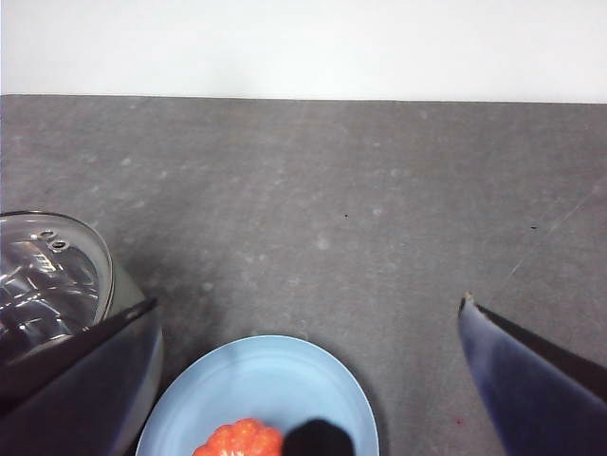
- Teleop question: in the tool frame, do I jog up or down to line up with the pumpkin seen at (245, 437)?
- In the gripper's frame, pointing straight at the pumpkin seen at (245, 437) requires the gripper to move down.
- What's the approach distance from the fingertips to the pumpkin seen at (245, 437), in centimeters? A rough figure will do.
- About 13 cm, forward only.
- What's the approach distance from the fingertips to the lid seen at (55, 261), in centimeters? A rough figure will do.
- About 25 cm, forward only.
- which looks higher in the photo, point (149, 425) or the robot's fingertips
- In the photo, the robot's fingertips appear higher than point (149, 425).
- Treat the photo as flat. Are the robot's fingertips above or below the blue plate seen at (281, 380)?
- The robot's fingertips appear above the blue plate seen at (281, 380) in the photo.
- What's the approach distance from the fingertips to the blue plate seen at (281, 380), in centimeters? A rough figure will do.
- About 21 cm, forward only.
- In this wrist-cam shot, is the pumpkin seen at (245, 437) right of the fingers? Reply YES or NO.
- NO.
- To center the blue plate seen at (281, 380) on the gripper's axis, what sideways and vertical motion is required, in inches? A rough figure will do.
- Move the gripper 1 in to the left and 8 in down.
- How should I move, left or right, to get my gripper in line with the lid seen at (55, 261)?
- For the lid seen at (55, 261), it's left.
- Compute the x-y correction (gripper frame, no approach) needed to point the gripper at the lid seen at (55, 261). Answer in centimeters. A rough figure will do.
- The alignment correction needed for the lid seen at (55, 261) in the tool frame is 24 cm to the left and 10 cm down.
